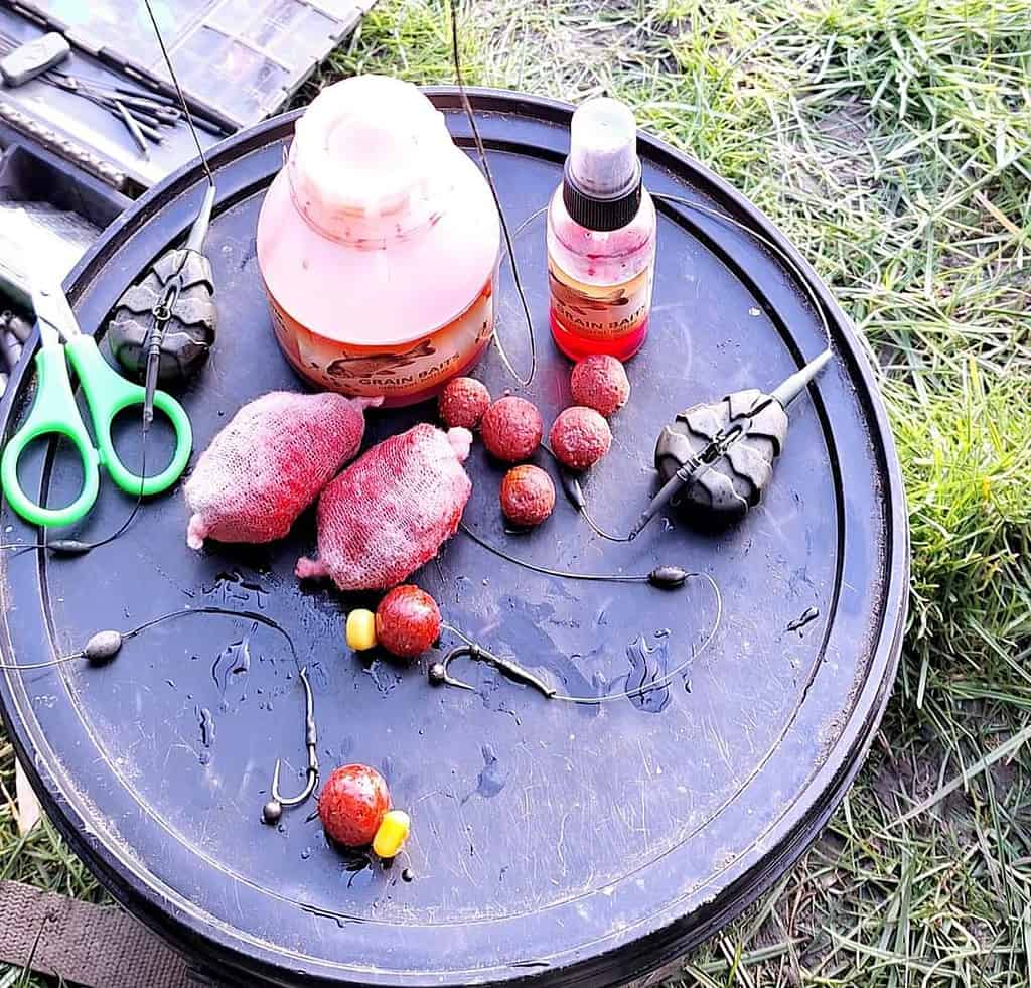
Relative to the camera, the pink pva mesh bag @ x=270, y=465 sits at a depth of 56.8 centimeters.
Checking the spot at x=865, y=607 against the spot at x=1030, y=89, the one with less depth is the spot at x=865, y=607.
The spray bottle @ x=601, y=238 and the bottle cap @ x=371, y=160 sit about 8.2 centimeters from each other.
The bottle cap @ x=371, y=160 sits 53.2 centimeters from the camera.
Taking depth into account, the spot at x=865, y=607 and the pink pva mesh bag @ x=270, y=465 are 20.2 centimeters apart.
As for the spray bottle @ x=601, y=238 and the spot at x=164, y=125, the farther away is the spot at x=164, y=125.
